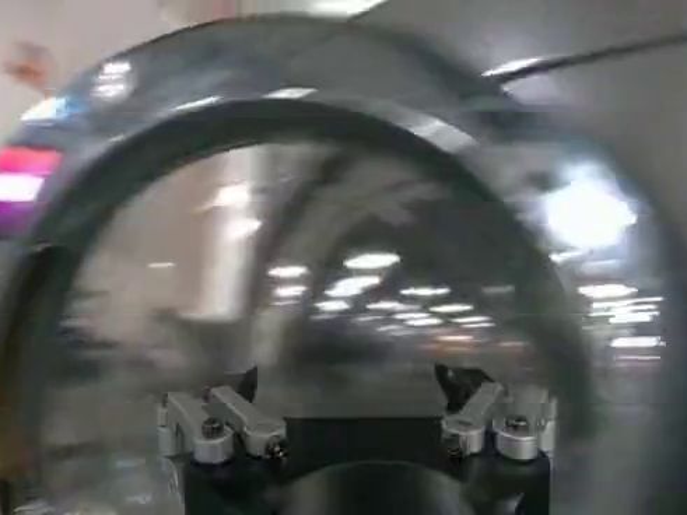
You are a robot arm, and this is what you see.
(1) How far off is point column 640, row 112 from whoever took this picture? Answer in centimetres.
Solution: ~38.7 centimetres
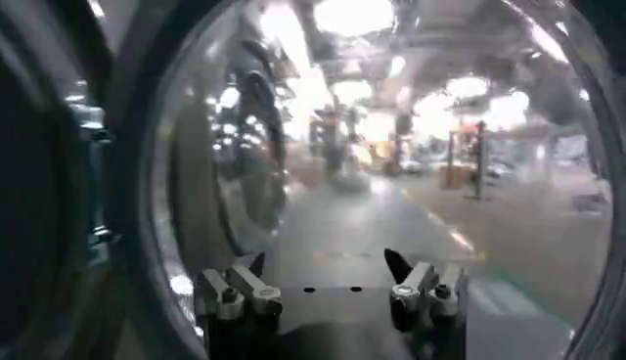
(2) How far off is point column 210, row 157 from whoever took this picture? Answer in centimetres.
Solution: ~58.8 centimetres
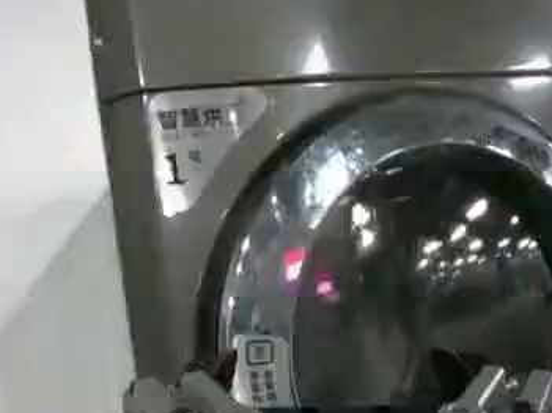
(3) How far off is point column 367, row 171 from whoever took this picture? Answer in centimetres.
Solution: ~56.7 centimetres
